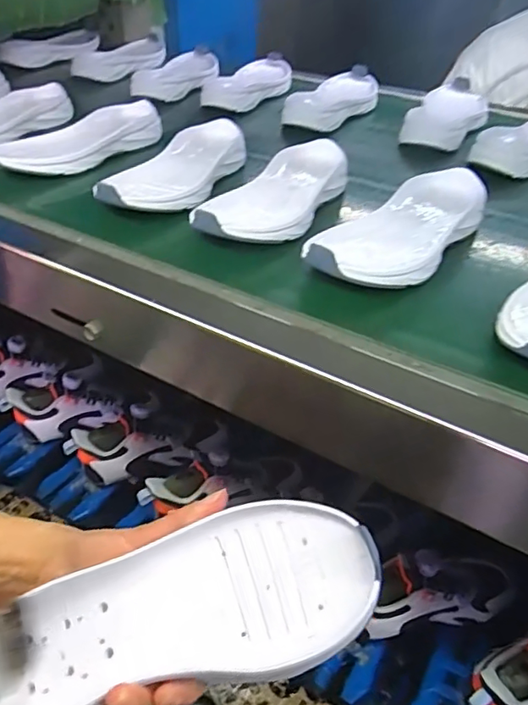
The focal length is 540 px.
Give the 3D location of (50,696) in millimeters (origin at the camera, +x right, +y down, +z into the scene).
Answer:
(-113, 182, 277)

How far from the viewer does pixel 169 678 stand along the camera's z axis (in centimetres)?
26.7

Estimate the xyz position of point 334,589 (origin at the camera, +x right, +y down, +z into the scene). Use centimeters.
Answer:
(3.6, 12.2, 27.5)

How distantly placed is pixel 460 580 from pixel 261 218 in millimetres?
462

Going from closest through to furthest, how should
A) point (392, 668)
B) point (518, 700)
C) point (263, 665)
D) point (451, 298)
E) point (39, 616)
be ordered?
1. point (263, 665)
2. point (39, 616)
3. point (451, 298)
4. point (518, 700)
5. point (392, 668)

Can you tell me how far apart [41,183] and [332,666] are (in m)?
0.625

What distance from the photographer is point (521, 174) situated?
24.57 inches

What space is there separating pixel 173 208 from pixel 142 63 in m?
0.549

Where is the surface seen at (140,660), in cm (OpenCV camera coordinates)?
(-6.5, 16.3, 27.9)

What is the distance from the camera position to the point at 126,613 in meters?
0.297

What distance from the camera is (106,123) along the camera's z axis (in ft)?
2.208

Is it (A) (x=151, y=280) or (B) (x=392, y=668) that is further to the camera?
(B) (x=392, y=668)

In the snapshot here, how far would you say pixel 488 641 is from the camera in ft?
2.017

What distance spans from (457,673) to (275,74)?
34.20 inches

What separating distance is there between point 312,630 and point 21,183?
552 millimetres

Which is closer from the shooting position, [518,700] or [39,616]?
[39,616]

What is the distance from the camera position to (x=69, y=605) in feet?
0.988

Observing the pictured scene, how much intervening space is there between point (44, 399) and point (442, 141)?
64.7cm

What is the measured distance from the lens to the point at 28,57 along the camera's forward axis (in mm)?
960

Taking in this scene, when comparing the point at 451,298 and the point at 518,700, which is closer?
the point at 451,298

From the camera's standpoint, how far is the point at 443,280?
46.7cm

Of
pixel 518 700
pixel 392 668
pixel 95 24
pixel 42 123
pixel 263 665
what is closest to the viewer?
pixel 263 665

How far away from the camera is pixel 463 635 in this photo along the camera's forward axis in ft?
2.031
